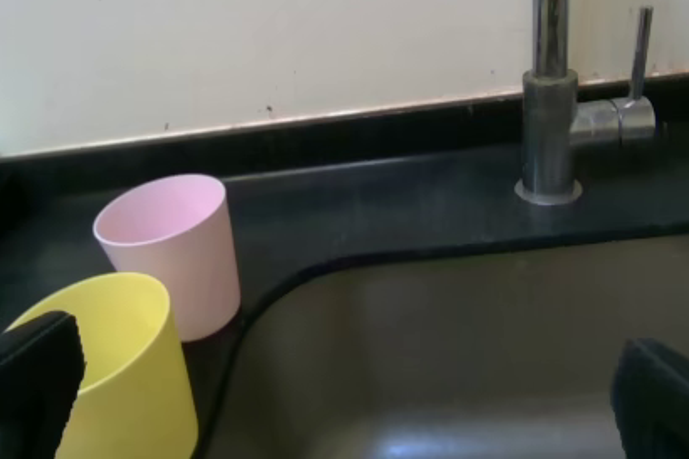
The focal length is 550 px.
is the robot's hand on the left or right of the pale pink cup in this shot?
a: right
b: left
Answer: a
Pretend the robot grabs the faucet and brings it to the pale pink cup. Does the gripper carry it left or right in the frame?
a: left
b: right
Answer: a
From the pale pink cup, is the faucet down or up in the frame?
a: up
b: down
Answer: a
